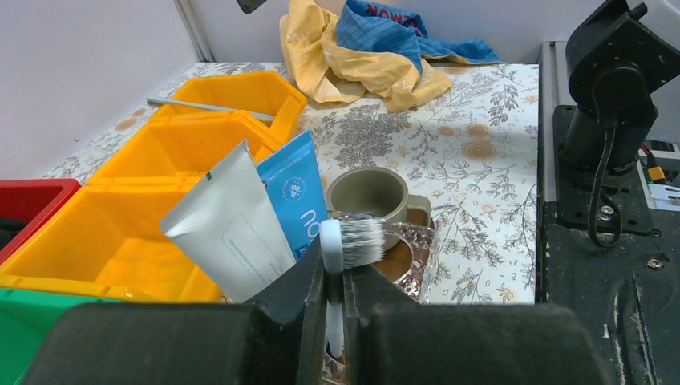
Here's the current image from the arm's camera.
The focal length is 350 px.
Tell me whether the silver tube seen at 228,220 is left or right of the end effector. Reply in plain English.
Measured against the claw, the silver tube seen at 228,220 lies left.

What is the projected distance from the fingertips to the yellow bin seen at 269,85 along the approach direction? No need to be exact. Reply in plain English.
The remaining forward travel before the fingers are even with the yellow bin seen at 269,85 is 14 inches.

State the lateral offset of the blue tube seen at 293,196 with respect to the gripper tips. No need to be exact. Reply in plain English.
Seen from the wrist camera, the blue tube seen at 293,196 is offset from the fingertips by 1 inch to the left.

How far are the pincers' tips from the toothbrush seen at 353,243? No need to be exact. Reply in plain English.
From the end effector fingertips to the toothbrush seen at 353,243 it is 2 inches.

Align with the yellow bin seen at 269,85: left or right? Reply in plain English.
In this image, the yellow bin seen at 269,85 sits on the gripper's left.

